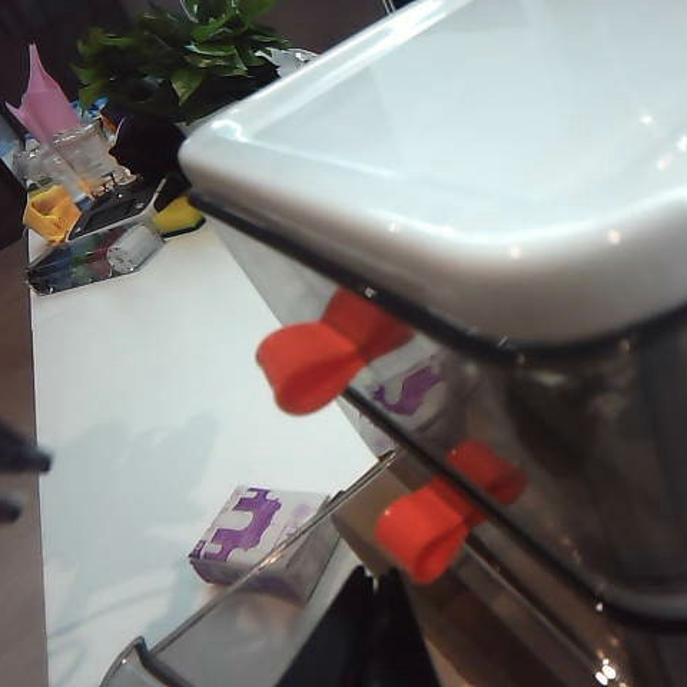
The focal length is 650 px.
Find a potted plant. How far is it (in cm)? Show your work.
Pixel: (193, 60)
Edges: (82, 61), (268, 61)
Apparent span = 268 - 82 = 186 px
Actual span ~ 22.8 cm
Depth = focal length * actual span / apparent span = 650 * 22.8 / 186 = 79.7 cm
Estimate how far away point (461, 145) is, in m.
0.076
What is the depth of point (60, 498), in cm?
51.6
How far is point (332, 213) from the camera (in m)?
0.079
